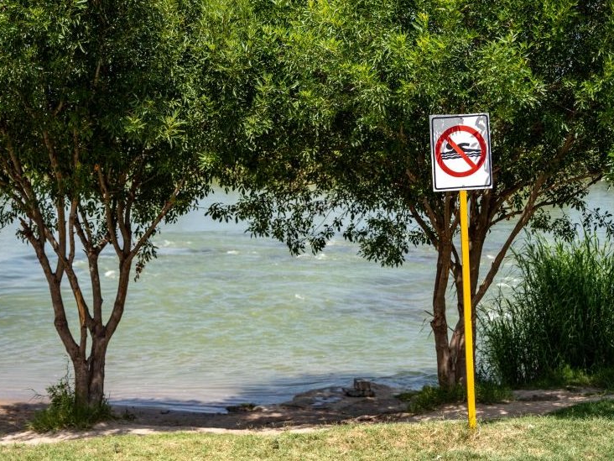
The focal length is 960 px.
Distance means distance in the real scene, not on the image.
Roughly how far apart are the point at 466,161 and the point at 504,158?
228 centimetres

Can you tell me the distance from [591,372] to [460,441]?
5489mm

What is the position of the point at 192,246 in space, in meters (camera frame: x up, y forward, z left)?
(-0.61, 36.90, 4.40)

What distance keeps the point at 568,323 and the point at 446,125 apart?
21.1 feet

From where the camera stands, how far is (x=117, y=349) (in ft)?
66.9

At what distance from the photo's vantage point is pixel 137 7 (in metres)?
10.1

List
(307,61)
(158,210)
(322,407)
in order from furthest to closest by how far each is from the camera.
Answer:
(322,407)
(158,210)
(307,61)

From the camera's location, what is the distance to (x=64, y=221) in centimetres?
1156

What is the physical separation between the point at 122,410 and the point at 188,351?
6.32 meters

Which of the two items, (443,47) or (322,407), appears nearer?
(443,47)

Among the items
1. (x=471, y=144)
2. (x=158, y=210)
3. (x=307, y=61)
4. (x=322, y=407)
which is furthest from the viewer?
(x=322, y=407)

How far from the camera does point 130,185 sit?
12.4m

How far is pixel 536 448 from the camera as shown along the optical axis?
28.2 ft

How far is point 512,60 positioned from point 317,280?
2039 centimetres

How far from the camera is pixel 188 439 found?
963cm

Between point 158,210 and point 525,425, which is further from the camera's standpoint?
point 158,210

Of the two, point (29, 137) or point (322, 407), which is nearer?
point (29, 137)

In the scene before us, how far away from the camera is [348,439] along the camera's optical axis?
9.08 meters

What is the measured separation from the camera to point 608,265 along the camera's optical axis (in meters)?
14.2

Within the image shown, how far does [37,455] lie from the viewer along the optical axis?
921 cm

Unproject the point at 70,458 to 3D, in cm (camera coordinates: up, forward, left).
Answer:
(-214, 896, 221)

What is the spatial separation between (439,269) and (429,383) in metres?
4.89

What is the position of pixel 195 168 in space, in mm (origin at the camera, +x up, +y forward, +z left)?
(717, 11096, 1293)
